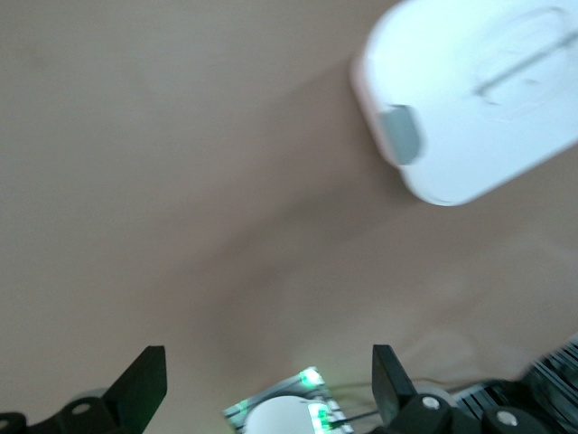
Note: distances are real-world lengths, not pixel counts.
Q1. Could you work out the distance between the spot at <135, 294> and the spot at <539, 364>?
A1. 93.9 cm.

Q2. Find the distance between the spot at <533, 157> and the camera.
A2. 44.2 cm.

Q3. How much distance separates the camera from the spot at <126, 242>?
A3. 52.8 cm.

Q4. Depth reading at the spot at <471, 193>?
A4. 45.4 cm.

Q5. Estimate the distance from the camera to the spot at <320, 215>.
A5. 56.8 cm.

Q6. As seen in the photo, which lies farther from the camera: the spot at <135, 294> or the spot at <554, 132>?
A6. The spot at <135, 294>.

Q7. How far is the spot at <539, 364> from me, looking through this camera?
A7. 85.4 cm.

